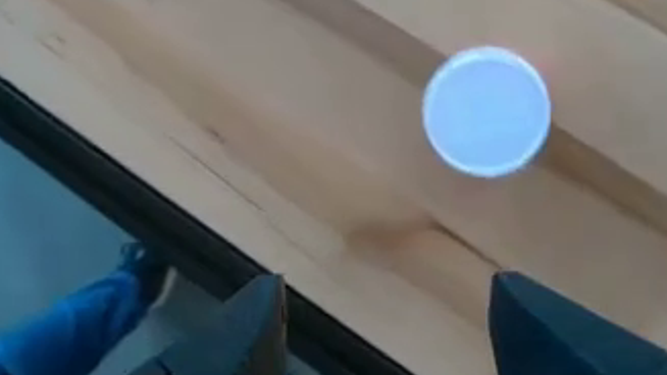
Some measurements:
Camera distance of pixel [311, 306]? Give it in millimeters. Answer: about 235mm
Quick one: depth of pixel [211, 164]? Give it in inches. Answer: about 9.3in
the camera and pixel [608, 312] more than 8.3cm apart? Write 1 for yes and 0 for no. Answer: 1
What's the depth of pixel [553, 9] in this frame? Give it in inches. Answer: about 7.5in
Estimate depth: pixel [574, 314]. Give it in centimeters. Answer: about 8.9cm
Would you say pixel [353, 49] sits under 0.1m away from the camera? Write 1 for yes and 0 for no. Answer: 0
